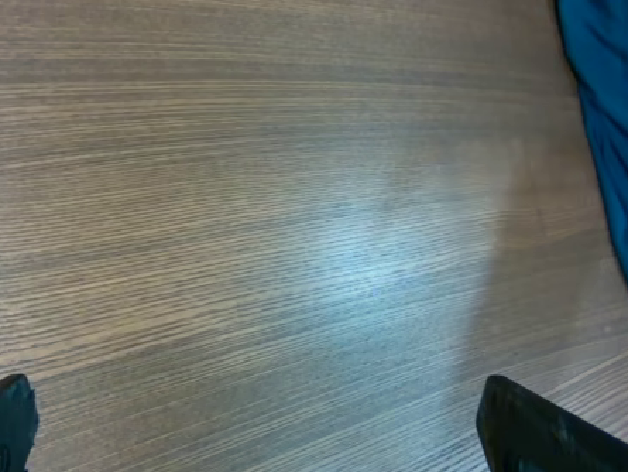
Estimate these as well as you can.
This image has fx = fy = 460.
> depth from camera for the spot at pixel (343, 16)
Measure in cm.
36.0 centimetres.
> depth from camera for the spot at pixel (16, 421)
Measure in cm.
8.2 centimetres.
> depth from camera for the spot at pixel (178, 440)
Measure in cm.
23.6 centimetres.
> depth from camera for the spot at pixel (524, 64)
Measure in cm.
47.9 centimetres.
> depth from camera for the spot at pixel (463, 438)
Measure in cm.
34.2 centimetres.
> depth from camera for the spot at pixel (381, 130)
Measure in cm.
35.7 centimetres.
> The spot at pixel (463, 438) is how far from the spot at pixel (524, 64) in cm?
35.9 centimetres.
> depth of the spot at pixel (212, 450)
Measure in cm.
24.5 centimetres.
